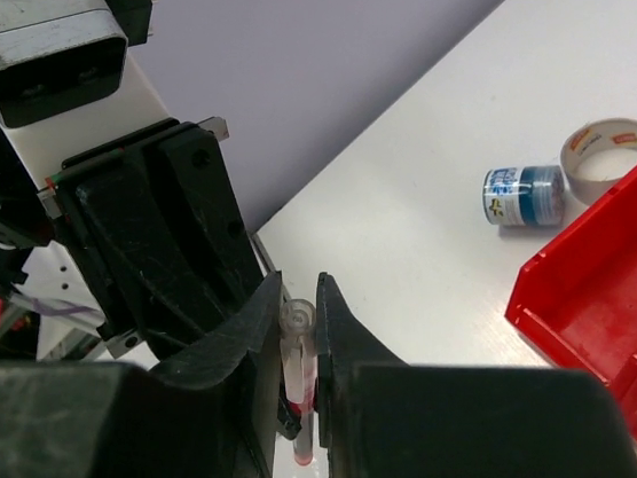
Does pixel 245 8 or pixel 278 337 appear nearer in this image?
pixel 278 337

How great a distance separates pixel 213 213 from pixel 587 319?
1.298ft

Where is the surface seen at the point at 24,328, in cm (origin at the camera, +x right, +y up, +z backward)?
(-83.0, -25.2, -126.3)

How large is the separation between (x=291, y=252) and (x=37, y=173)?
0.57m

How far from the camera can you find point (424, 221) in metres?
0.60

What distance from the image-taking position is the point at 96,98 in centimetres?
16.2

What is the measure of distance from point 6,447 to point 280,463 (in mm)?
567

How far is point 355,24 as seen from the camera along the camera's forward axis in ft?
2.35

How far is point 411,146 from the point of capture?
2.254 feet

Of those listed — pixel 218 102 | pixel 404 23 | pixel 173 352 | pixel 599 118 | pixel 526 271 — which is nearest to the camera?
pixel 173 352

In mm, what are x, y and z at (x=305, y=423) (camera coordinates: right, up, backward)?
(-5, -71, -173)

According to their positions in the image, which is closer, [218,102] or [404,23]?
[218,102]

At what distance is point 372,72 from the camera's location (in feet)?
2.54

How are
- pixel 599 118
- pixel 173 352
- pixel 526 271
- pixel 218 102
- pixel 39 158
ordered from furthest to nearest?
pixel 218 102 > pixel 599 118 > pixel 526 271 > pixel 173 352 > pixel 39 158

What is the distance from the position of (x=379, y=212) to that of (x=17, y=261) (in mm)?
449

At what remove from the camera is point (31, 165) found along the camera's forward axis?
160 mm

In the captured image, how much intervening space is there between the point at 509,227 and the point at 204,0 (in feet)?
1.66

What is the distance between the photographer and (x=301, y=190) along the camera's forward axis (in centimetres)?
78.9

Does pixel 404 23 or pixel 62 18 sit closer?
pixel 62 18

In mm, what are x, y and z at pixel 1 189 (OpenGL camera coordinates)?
(-171, 27, -239)

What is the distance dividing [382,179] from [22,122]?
0.57 m

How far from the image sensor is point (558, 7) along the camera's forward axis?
65.5 centimetres

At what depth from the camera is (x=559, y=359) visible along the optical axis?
1.294 ft
